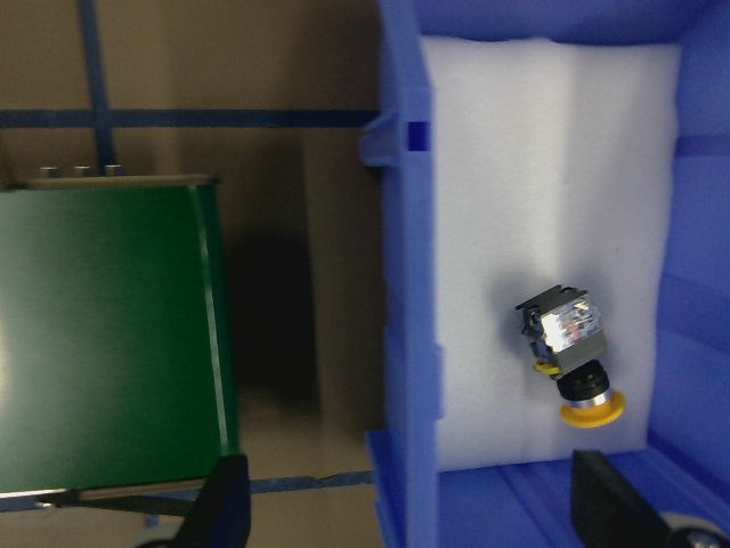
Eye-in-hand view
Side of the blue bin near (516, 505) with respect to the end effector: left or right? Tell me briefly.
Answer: Right, judging by the image.
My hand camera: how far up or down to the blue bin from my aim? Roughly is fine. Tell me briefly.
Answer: 0.10 m down.
